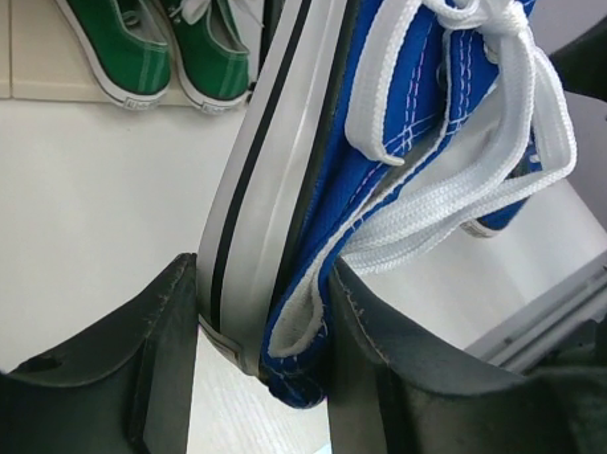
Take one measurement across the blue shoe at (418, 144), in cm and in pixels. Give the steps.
Real size ≈ 8.1 cm
Edges: (256, 90), (542, 186)
Size in the image = sqrt((542 - 256)^2 + (186 - 90)^2) = 302 px
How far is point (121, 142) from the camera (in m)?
0.497
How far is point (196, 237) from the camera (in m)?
0.479
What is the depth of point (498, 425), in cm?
4.2
